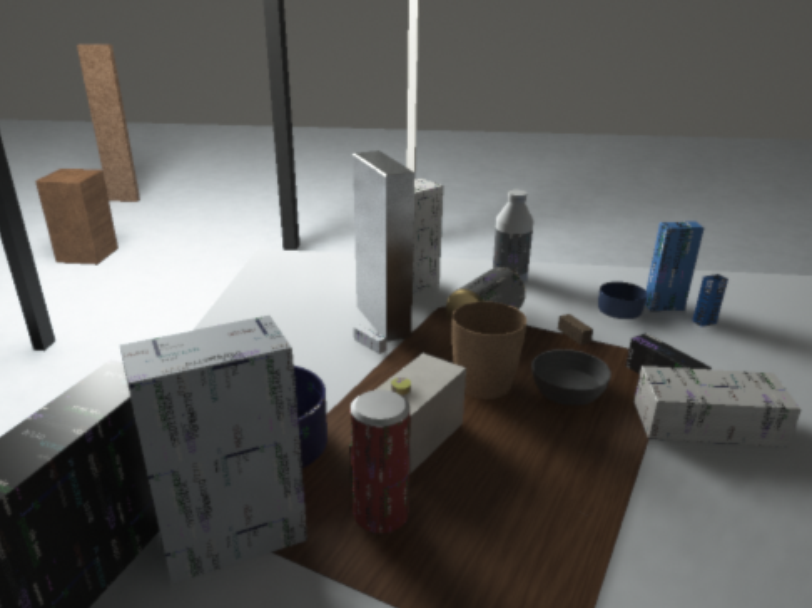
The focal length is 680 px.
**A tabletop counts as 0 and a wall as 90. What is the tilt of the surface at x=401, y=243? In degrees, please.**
90

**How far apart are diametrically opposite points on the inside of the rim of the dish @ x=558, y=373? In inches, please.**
3.6

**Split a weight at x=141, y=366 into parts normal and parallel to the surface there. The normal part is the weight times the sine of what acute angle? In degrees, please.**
90

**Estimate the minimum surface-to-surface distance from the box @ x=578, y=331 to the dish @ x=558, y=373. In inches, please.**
2.8

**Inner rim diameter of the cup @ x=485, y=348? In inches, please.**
3.4

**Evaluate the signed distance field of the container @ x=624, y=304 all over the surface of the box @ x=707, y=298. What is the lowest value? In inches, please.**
2.7

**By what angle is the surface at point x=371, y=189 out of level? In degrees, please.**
90

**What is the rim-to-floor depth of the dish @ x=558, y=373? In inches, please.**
0.9

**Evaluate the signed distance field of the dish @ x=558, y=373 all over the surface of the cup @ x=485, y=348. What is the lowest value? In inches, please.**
0.7

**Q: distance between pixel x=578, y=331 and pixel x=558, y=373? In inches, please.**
4.1

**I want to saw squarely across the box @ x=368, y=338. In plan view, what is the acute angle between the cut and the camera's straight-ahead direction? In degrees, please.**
46

